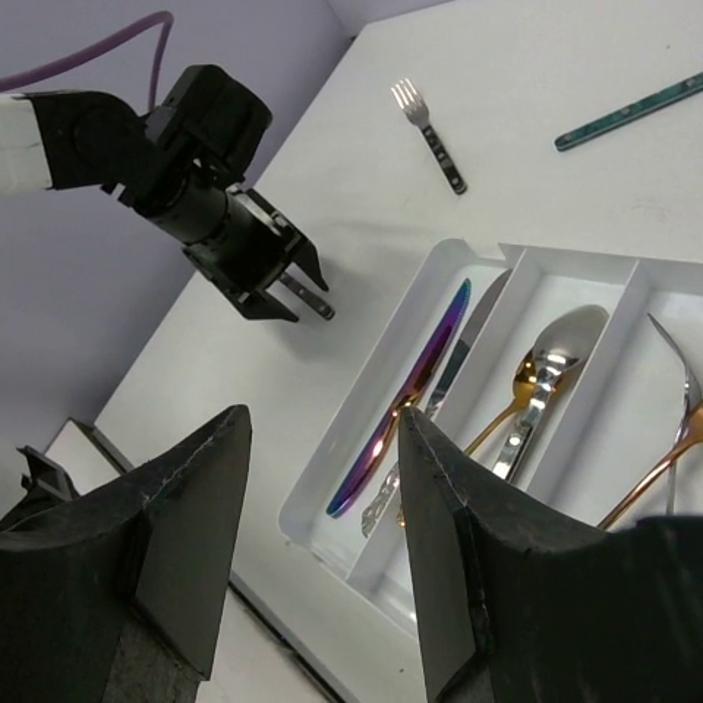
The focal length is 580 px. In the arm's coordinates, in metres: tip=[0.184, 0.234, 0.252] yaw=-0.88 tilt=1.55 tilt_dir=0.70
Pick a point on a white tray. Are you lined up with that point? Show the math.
White tray: pixel (605, 432)
Where the gripper would land if lowered straight down: (609, 615)
Gap right in the image: about 0.025 m
Gap up in the image: about 0.098 m
Image right, in the arm's axes = (cos(yaw), sin(yaw)) = (cos(-0.88), sin(-0.88)) = (0.637, -0.771)
Image up, in the arm's axes = (-sin(yaw), cos(yaw)) = (0.771, 0.637)
Move = gap right * image right + gap up * image up = 0.025 * (0.637, -0.771) + 0.098 * (0.771, 0.637) = (0.091, 0.043) m
Target = tip + move = (0.184, 0.234) + (0.091, 0.043) = (0.275, 0.277) m
Length of the move = sqrt(0.091^2 + 0.043^2) = 0.101 m
Lined up (within 0.02 m)? 0.101 >= 0.02, so no
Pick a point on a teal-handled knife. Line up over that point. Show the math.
Teal-handled knife: pixel (664, 98)
Where the gripper would land if lowered straight down: (609, 615)
Gap right in the image: about 0.143 m
Gap up in the image: about 0.349 m
Image right, in the arm's axes = (cos(yaw), sin(yaw)) = (cos(-0.88), sin(-0.88)) = (0.637, -0.771)
Image up, in the arm's axes = (-sin(yaw), cos(yaw)) = (0.771, 0.637)
Move = gap right * image right + gap up * image up = 0.143 * (0.637, -0.771) + 0.349 * (0.771, 0.637) = (0.360, 0.112) m
Target = tip + move = (0.184, 0.234) + (0.360, 0.112) = (0.544, 0.346) m
Length of the move = sqrt(0.360^2 + 0.112^2) = 0.377 m
Lined up already (within 0.02 m)? 0.377 >= 0.02, so no
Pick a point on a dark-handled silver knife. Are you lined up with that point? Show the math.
Dark-handled silver knife: pixel (475, 322)
Where the gripper would land if lowered straight down: (609, 615)
Gap right in the image: about -0.040 m
Gap up in the image: about 0.216 m
Image right, in the arm's axes = (cos(yaw), sin(yaw)) = (cos(-0.88), sin(-0.88)) = (0.637, -0.771)
Image up, in the arm's axes = (-sin(yaw), cos(yaw)) = (0.771, 0.637)
Move = gap right * image right + gap up * image up = -0.040 * (0.637, -0.771) + 0.216 * (0.771, 0.637) = (0.141, 0.168) m
Target = tip + move = (0.184, 0.234) + (0.141, 0.168) = (0.325, 0.402) m
Length of the move = sqrt(0.141^2 + 0.168^2) = 0.219 m
Lined up (within 0.02 m)? 0.219 >= 0.02, so no
